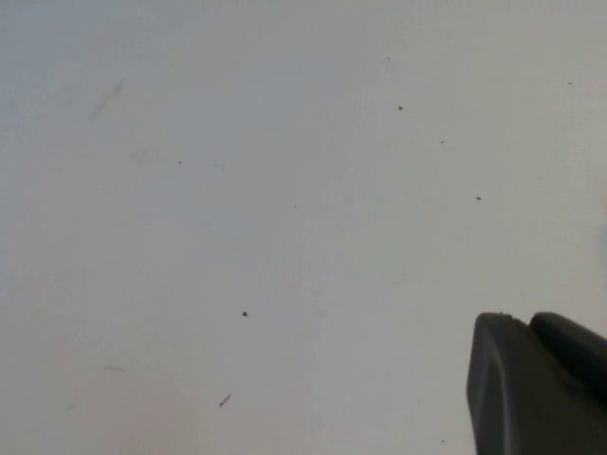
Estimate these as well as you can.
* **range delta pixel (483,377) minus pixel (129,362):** -6.4 in
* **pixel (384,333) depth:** 10.2 in
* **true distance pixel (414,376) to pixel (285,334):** 2.3 in
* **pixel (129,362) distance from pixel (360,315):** 4.2 in
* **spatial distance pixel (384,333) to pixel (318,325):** 1.2 in
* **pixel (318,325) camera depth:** 10.4 in
